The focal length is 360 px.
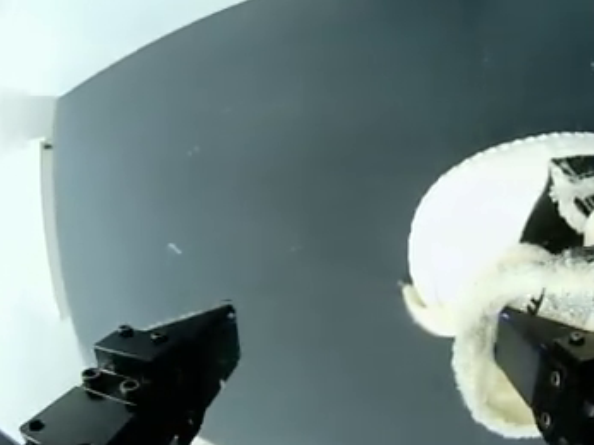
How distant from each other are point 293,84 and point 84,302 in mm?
365

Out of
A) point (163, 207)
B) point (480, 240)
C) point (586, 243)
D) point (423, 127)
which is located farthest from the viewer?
point (163, 207)

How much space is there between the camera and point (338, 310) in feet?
0.70

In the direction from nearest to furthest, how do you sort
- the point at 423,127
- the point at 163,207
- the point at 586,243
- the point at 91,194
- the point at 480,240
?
the point at 586,243
the point at 480,240
the point at 423,127
the point at 163,207
the point at 91,194

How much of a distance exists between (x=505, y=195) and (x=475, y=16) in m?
0.10

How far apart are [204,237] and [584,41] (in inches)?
10.48

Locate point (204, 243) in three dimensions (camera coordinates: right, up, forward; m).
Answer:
(-0.067, -0.016, 0.256)

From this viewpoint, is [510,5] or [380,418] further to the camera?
[380,418]

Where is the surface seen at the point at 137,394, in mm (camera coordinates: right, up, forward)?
(-34, -36, 64)

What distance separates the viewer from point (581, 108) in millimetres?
130

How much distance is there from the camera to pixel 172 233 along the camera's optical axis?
0.893 feet

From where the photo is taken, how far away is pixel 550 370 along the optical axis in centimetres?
6.3

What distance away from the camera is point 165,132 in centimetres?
26.1

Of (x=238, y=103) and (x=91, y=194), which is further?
(x=91, y=194)

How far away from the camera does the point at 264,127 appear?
21.6cm

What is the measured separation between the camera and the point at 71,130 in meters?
0.34

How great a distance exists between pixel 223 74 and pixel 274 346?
187 mm

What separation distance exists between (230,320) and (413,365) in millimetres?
136

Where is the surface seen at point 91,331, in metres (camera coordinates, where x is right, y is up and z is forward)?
(-0.264, -0.139, 0.390)

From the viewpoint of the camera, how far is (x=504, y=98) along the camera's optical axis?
149mm

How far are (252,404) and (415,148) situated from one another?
0.753 ft

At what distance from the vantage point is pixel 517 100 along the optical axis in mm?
145

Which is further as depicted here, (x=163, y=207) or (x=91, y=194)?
(x=91, y=194)
